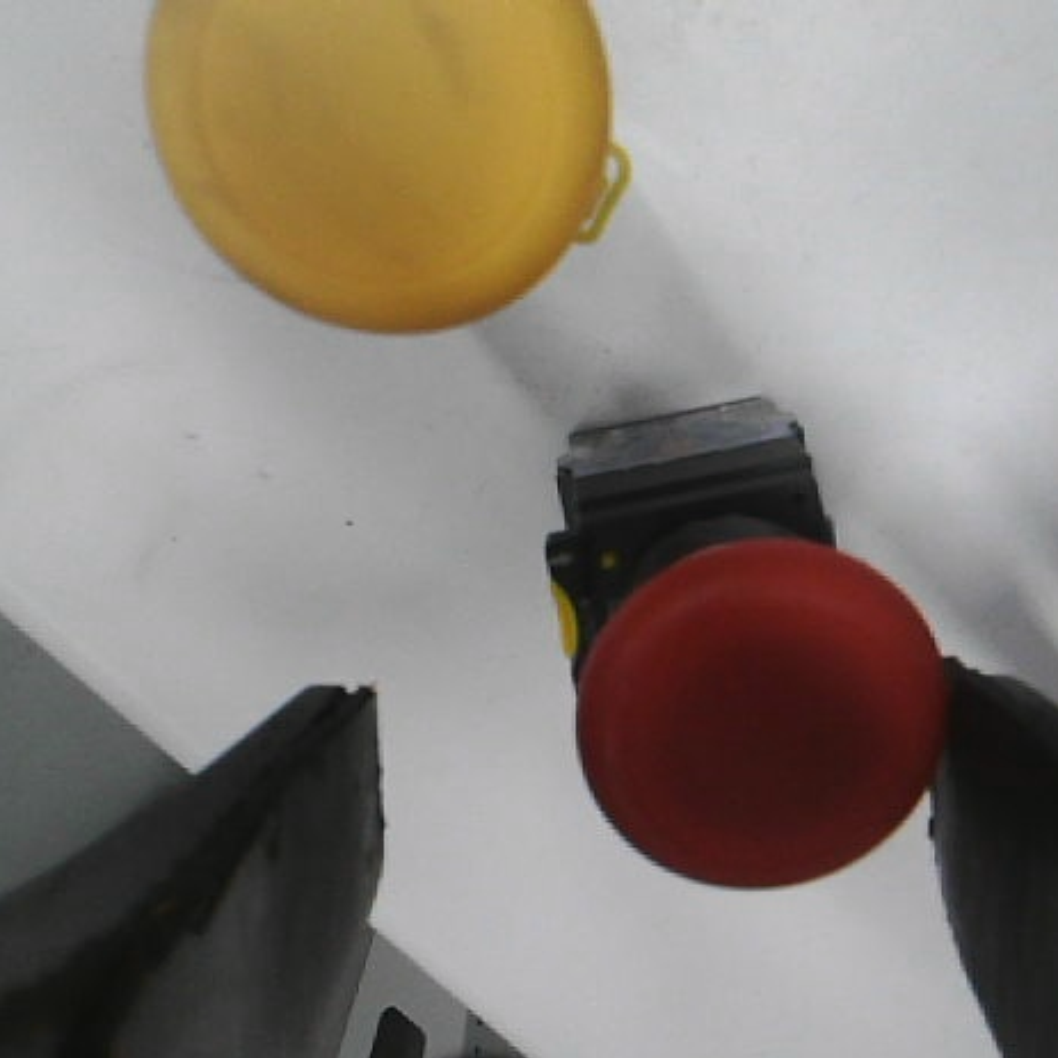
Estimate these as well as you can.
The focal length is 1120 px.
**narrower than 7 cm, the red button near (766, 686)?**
Yes.

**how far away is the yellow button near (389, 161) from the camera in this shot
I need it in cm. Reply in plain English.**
About 9.5 cm from the camera.

